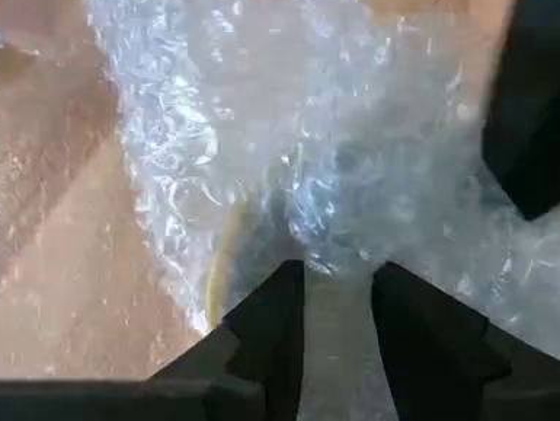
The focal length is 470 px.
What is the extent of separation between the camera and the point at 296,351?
84 millimetres

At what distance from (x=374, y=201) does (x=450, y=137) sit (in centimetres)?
2.6

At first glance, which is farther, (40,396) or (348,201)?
(348,201)

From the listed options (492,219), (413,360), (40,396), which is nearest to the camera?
(40,396)

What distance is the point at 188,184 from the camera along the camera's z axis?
0.132 meters

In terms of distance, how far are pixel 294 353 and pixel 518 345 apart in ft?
0.117

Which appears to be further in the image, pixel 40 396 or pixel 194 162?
pixel 194 162

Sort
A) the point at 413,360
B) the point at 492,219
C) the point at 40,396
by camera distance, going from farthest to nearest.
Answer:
the point at 492,219
the point at 413,360
the point at 40,396

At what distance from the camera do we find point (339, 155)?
0.396 ft

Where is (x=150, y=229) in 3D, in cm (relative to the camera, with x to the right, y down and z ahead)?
(-3.7, 0.5, 13.7)

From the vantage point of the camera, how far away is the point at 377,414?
4.39 inches

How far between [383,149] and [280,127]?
1.11 inches

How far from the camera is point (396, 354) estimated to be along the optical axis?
0.089m

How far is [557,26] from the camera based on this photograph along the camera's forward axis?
9.5cm

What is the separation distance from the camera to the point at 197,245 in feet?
0.428

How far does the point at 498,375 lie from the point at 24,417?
0.052m

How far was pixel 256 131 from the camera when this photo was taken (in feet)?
0.421

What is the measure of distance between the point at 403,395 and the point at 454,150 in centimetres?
6.4

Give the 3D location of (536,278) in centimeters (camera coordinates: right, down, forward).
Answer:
(6.6, 1.8, 11.8)

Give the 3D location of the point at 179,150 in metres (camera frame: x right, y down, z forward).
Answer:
(-0.028, -0.017, 0.134)

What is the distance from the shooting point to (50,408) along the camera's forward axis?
1.40 inches

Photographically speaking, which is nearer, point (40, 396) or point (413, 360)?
point (40, 396)

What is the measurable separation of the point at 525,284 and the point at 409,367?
5.5 centimetres
